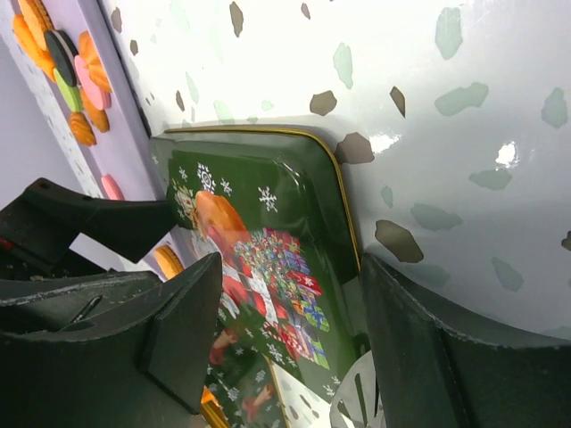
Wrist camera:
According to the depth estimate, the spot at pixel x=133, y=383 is 6.6 cm from the camera.
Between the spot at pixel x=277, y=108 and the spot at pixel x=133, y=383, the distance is 11.4 cm.
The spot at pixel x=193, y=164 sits 19.1 cm from the camera.
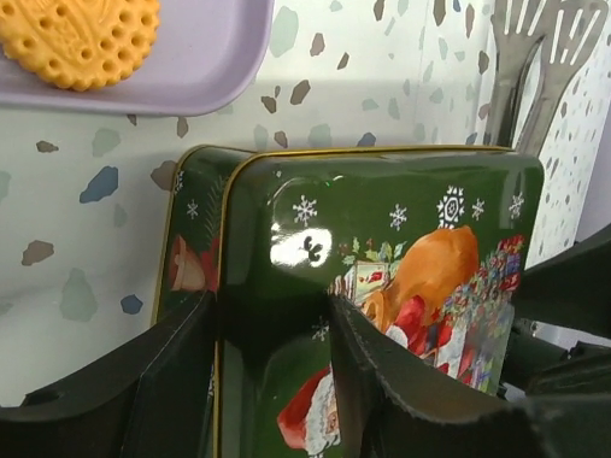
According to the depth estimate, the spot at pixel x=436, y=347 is 20.1 cm from the camera.
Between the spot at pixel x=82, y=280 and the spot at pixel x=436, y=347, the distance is 14.3 cm.
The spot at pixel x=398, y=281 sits 17.1 cm from the camera.
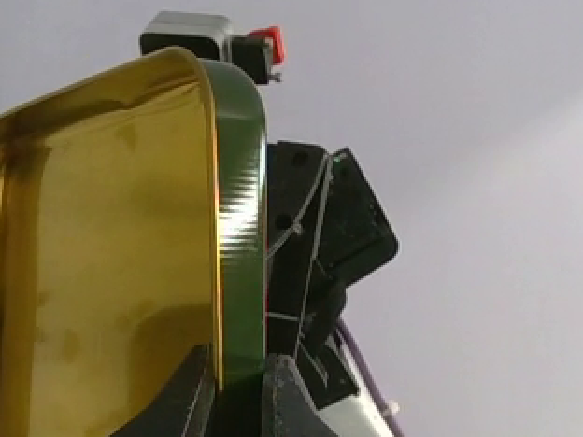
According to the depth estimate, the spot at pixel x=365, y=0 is 89.0 cm from the camera.
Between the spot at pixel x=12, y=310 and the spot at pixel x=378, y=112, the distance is 74.2 cm.
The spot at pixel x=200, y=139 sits 15.3 cm from the camera.
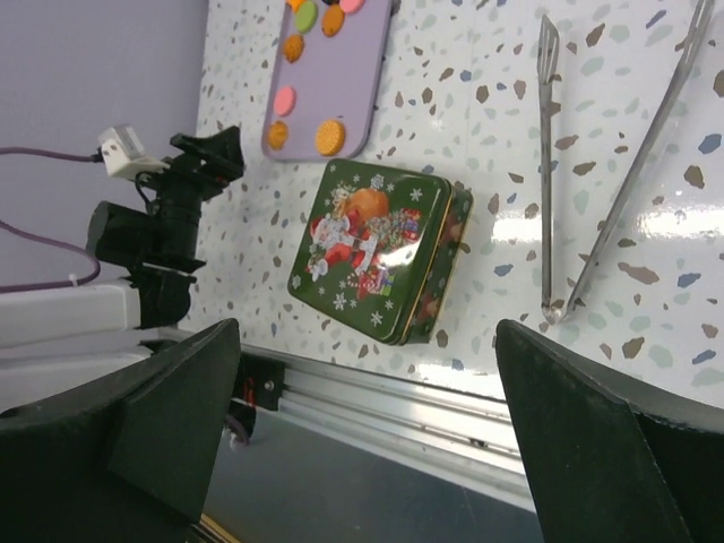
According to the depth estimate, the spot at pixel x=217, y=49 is 83.1 cm from the camera.
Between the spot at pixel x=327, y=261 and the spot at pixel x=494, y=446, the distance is 25.2 cm.
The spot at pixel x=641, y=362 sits 34.8 cm from the camera.
